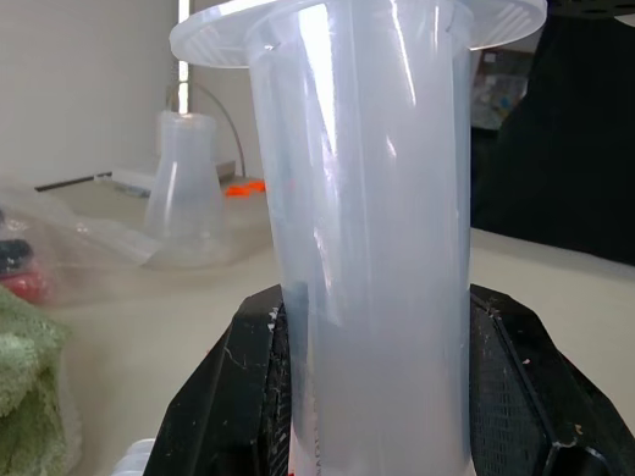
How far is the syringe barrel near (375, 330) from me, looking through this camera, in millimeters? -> 78 mm.
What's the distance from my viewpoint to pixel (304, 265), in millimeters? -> 81 mm.
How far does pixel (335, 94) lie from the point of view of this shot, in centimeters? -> 7.6 cm.
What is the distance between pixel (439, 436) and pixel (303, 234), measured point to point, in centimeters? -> 4.3 cm.
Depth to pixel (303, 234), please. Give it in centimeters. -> 8.1 cm.
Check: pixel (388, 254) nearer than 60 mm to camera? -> No.
